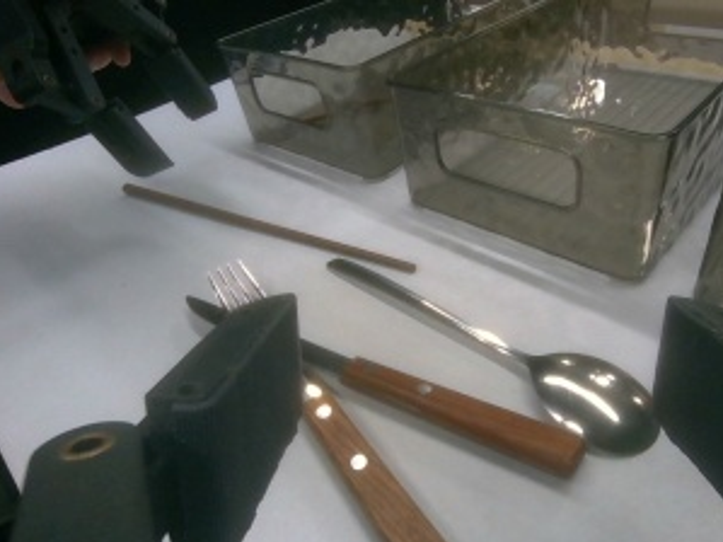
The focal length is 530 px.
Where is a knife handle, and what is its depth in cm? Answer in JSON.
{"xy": [530, 441], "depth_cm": 18.1}
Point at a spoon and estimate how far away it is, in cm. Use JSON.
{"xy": [596, 400], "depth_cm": 20.5}
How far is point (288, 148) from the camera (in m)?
0.40
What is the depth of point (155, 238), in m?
0.33
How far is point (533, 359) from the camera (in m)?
0.22
